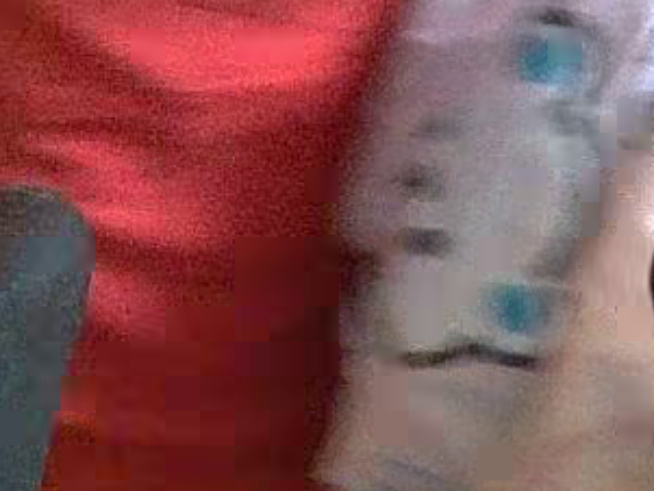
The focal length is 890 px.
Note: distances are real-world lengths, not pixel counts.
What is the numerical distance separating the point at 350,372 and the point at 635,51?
0.793ft

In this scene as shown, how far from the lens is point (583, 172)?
42.6 cm

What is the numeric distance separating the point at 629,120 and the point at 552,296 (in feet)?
0.302

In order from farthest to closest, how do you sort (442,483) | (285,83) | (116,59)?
1. (442,483)
2. (285,83)
3. (116,59)

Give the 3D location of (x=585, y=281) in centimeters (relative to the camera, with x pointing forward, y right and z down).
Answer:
(41.2, 12.0, 1.6)

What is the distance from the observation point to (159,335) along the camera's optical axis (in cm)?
50.5

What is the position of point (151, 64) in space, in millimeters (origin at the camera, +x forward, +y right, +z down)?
(372, -75, -77)

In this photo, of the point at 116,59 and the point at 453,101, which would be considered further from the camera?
the point at 453,101

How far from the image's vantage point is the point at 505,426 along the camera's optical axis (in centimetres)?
46.4

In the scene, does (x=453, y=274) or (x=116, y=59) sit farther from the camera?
(x=453, y=274)

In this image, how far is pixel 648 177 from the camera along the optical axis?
0.408m

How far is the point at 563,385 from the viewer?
0.417 metres

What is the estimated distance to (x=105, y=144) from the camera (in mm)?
397

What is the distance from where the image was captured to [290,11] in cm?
40.5

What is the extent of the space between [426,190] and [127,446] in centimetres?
24.2

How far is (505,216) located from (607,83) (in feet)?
0.266

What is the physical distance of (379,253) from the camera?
50.9cm

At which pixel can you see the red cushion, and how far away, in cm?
(151,7), 35.0 cm
